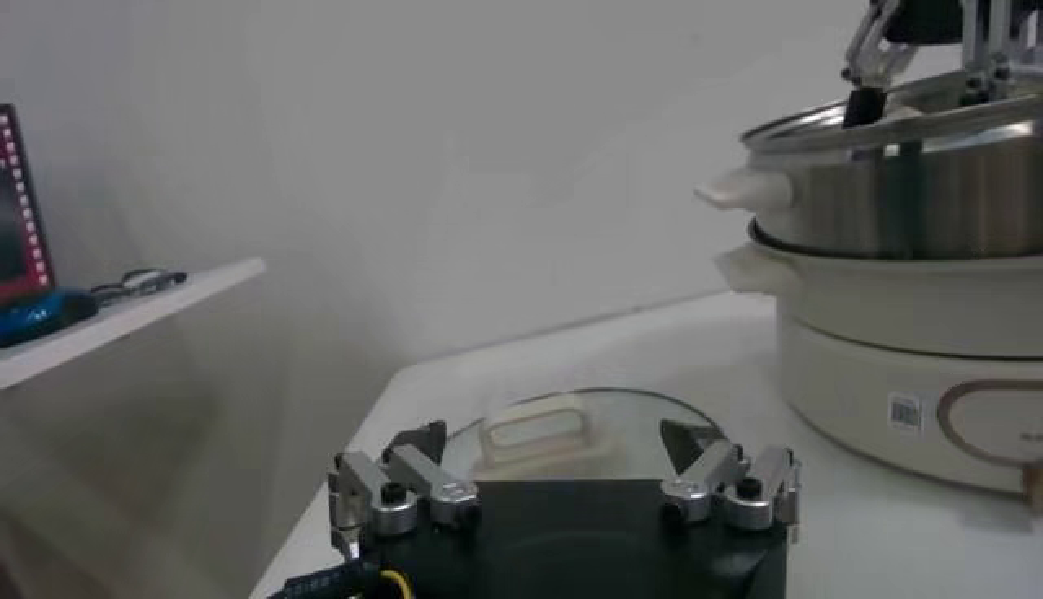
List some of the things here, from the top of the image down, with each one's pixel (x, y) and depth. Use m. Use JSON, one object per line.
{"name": "stainless steel steamer pot", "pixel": [937, 178], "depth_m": 0.257}
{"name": "white electric cooker", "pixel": [900, 253], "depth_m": 0.281}
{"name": "black monitor", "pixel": [25, 264], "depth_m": 0.663}
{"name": "blue computer mouse", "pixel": [28, 318], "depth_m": 0.411}

